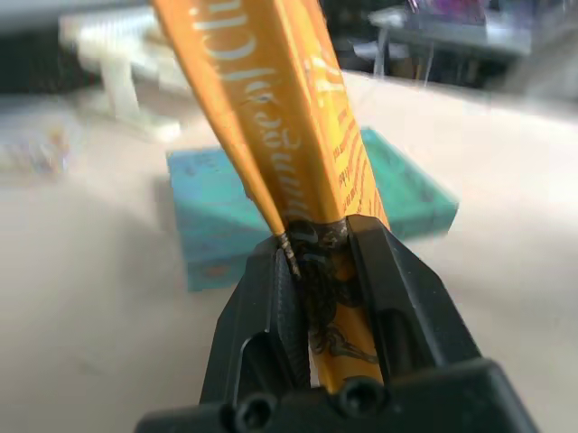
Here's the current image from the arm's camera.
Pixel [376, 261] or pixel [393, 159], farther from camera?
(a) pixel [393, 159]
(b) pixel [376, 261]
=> (a)
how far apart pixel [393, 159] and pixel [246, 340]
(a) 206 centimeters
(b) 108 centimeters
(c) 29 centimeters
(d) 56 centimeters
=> (c)
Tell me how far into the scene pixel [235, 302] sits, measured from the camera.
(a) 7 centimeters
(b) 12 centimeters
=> (a)
